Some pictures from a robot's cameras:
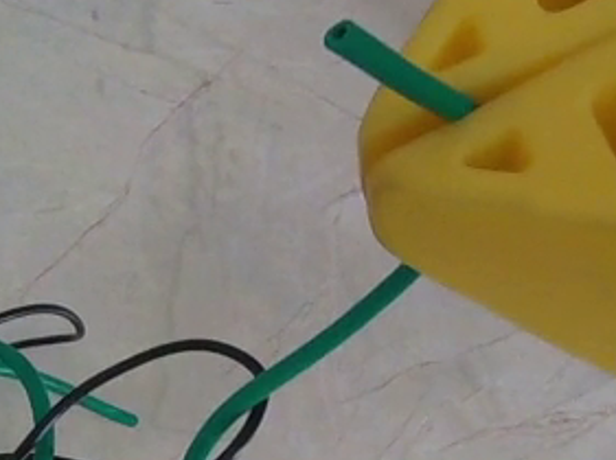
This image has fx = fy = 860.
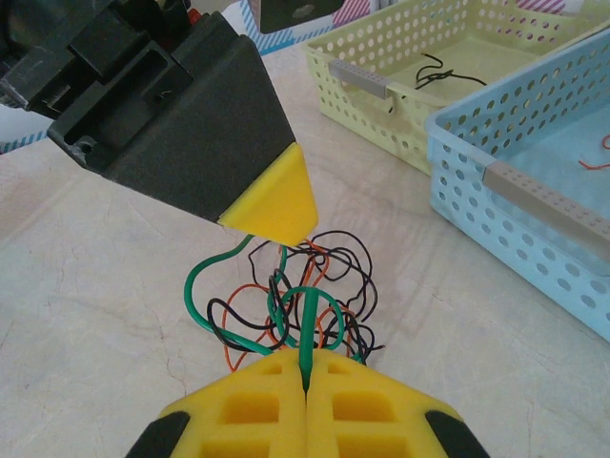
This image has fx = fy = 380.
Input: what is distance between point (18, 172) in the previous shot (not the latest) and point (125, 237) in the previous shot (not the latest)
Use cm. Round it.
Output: About 3cm
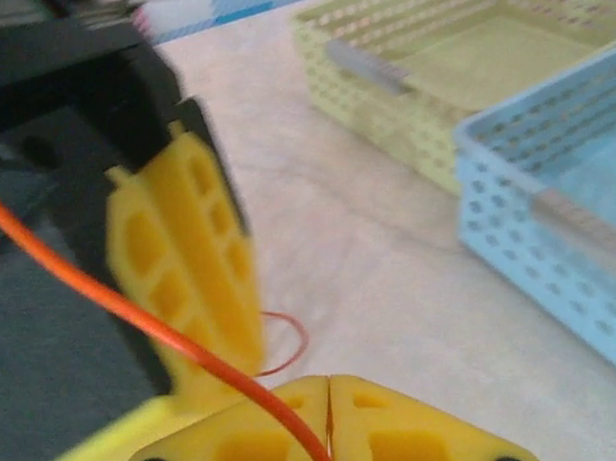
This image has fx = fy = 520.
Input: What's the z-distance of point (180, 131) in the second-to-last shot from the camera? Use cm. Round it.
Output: About 11cm
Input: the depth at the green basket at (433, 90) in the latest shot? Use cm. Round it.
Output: About 31cm
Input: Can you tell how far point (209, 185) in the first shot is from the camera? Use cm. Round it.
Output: About 22cm
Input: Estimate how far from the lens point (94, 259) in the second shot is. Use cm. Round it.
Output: About 34cm
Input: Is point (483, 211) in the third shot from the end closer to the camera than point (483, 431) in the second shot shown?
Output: Yes
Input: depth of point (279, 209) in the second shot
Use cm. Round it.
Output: About 12cm
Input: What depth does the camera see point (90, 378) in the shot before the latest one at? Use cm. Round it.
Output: About 26cm
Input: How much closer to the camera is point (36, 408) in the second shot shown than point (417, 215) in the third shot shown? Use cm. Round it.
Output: 10cm
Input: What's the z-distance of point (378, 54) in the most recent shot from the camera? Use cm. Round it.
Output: About 49cm
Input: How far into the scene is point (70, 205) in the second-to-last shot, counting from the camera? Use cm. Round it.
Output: About 41cm
